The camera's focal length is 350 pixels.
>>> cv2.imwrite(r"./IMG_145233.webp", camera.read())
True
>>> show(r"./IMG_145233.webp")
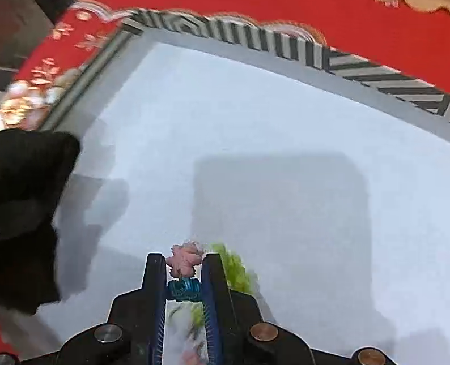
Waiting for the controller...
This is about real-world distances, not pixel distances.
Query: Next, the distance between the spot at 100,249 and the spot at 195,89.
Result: 121mm
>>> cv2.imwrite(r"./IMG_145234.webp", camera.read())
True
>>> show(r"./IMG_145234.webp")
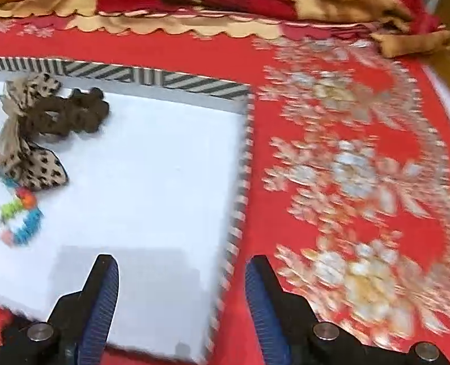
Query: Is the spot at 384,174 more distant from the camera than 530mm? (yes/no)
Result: no
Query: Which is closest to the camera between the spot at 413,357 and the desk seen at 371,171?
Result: the spot at 413,357
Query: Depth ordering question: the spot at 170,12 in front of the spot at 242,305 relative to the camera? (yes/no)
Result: no
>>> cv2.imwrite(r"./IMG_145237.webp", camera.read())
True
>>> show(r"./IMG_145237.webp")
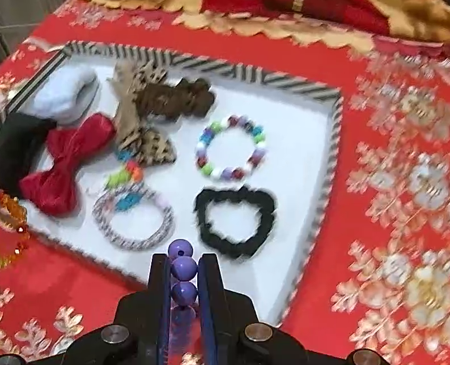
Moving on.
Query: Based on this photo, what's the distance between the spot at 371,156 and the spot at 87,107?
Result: 294mm
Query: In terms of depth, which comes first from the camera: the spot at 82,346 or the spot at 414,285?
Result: the spot at 82,346
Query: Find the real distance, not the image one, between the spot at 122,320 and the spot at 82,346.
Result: 16mm
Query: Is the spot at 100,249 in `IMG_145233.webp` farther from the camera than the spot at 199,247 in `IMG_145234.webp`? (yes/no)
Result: no
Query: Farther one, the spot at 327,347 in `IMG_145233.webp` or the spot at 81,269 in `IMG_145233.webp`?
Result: the spot at 81,269 in `IMG_145233.webp`
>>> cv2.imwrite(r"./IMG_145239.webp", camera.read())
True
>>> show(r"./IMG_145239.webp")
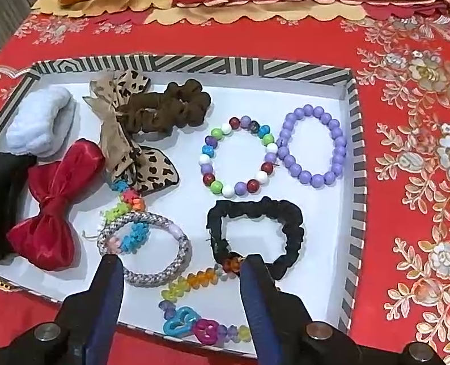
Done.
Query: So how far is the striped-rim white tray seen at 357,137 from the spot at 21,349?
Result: 236mm
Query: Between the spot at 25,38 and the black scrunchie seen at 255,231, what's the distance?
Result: 441mm
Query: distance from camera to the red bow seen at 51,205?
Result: 243mm
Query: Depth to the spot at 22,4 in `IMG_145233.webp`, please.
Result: 951mm
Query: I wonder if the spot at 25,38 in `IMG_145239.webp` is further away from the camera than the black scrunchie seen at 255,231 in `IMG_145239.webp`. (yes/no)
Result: yes
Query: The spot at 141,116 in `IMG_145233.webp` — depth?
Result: 230mm
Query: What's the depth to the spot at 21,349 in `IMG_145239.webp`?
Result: 64mm
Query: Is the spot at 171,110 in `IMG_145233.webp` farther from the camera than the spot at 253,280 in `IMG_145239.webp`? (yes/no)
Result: yes
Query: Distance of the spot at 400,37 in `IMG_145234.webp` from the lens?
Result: 421mm
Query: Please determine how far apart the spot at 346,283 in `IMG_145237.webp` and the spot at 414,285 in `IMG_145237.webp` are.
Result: 61mm
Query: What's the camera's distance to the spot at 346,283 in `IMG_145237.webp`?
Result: 249mm
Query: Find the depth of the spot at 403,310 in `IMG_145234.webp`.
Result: 237mm
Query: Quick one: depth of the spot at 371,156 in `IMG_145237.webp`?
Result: 317mm
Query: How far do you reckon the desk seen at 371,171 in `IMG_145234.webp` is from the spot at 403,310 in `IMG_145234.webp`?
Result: 131mm
